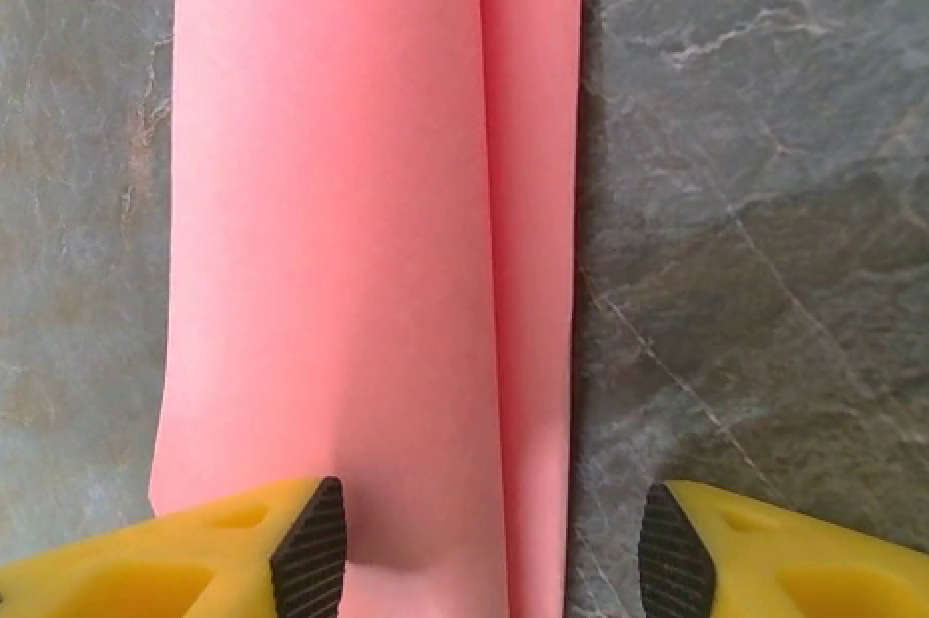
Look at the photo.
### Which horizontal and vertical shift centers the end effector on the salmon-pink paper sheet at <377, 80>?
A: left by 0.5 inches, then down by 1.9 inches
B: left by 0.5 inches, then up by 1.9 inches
B

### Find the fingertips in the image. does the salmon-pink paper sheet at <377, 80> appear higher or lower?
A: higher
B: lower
A

